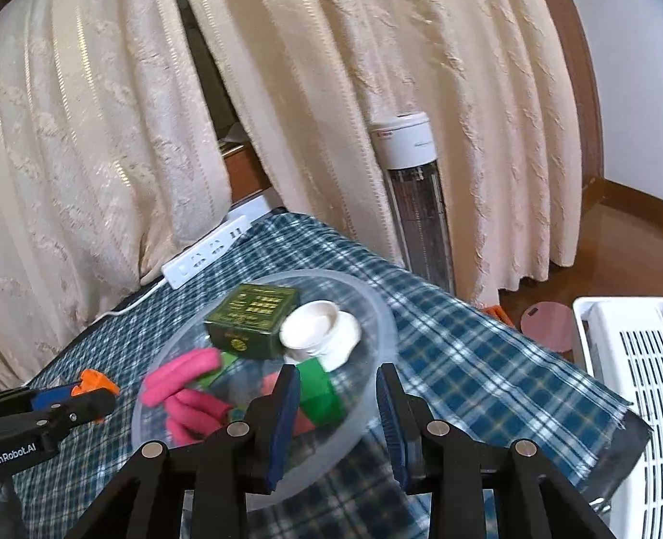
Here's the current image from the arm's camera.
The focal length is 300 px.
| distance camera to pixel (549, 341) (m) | 0.851 |
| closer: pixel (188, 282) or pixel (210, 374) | pixel (210, 374) |
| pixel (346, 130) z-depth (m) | 0.469 |
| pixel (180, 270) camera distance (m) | 0.470 |
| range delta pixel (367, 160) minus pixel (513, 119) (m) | -0.229 |
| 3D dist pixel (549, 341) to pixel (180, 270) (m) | 1.160 |
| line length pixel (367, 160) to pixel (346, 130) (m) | 0.066 |
